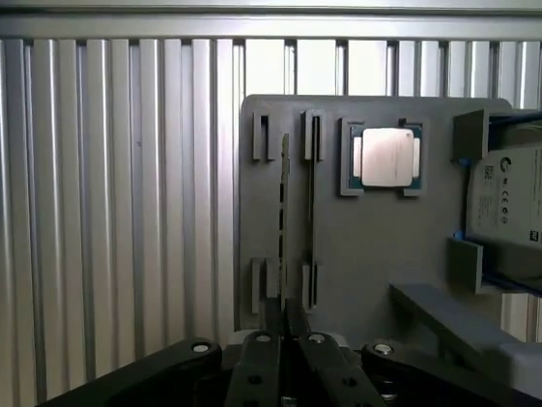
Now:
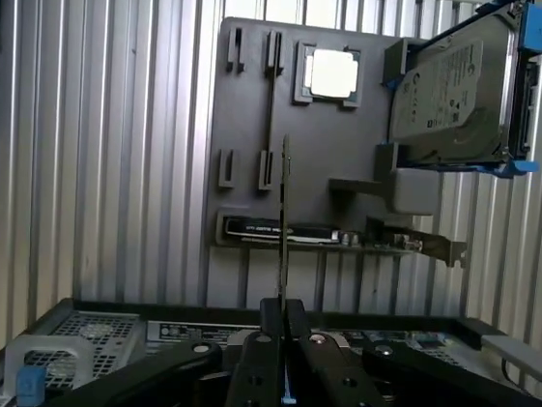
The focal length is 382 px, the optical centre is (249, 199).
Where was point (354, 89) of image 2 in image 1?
[416, 174]
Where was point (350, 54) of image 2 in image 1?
[409, 130]
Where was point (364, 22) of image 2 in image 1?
[424, 80]
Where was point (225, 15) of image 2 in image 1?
[247, 91]
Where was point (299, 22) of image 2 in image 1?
[341, 88]
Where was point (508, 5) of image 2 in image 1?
out of view
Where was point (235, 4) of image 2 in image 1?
[258, 74]
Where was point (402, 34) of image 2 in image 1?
[474, 91]
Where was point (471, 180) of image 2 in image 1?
out of view
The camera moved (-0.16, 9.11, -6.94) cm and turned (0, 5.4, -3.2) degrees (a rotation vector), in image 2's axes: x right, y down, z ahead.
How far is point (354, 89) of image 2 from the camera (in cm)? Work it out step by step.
In image 1: (416, 174)
Lens distortion: small
Corrected for the turn = (416, 174) rotated by (0, -5.4, 3.2) degrees = (376, 183)
Disparity in y = 183 − 89 = 94 px
Pixels from centre = 183 − 199 = -16 px
Depth = (focal length × move down − pixels from centre × move ahead) ÷ disparity = (382 × 9.11 − (-16) × (-6.94)) ÷ 94 = (3480.02 − 111.04) ÷ 94 = 3368.98 ÷ 94 = 35.8 cm
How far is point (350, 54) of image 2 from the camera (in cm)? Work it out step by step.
In image 1: (409, 130)
Lens distortion: small
Corrected for the turn = (409, 130) rotated by (0, -5.4, 3.2) degrees = (372, 140)
Disparity in y = 140 − 54 = 86 px
Pixels from centre = 140 − 199 = -59 px
Depth = (focal length × move down − pixels from centre × move ahead) ÷ disparity = (382 × 9.11 − (-59) × (-6.94)) ÷ 86 = (3480.02 − 409.46) ÷ 86 = 3070.56 ÷ 86 = 35.7 cm
